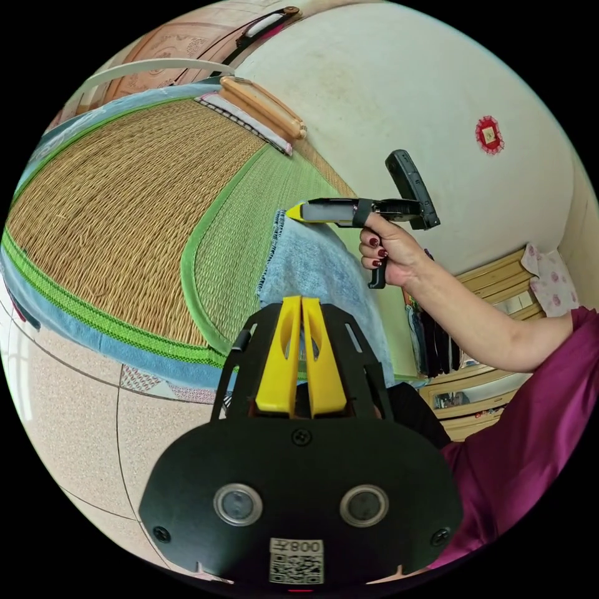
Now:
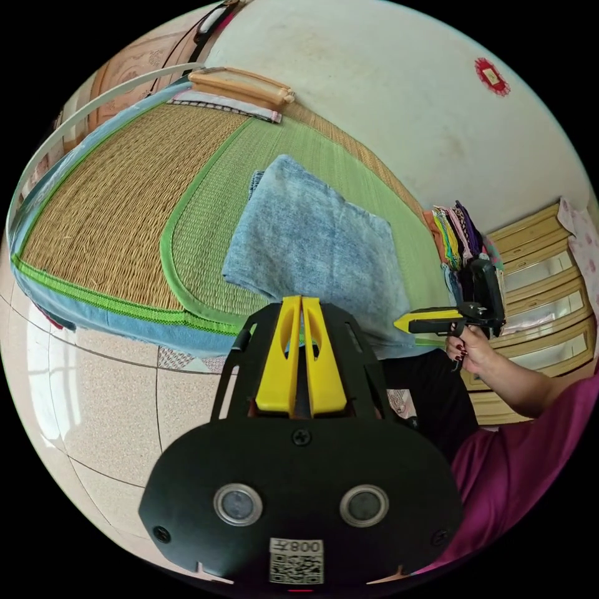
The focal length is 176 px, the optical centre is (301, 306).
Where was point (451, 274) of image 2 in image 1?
[414, 315]
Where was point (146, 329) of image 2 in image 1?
[154, 363]
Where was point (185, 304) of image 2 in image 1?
[209, 339]
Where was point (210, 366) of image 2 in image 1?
[177, 392]
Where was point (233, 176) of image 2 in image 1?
[253, 204]
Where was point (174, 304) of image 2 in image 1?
[196, 339]
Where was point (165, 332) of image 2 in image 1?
[178, 368]
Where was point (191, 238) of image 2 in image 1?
[215, 264]
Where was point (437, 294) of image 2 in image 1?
[402, 334]
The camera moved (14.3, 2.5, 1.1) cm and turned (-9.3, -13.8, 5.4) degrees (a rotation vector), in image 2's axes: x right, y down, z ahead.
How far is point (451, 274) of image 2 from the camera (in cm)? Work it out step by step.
Same point in image 1: (414, 315)
Lens distortion: too large to triangulate
Depth by eye ≈ 133.2 cm
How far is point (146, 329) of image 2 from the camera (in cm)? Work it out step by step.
Same point in image 1: (154, 363)
Lens distortion: too large to triangulate
Depth by eye ≈ 27.6 cm
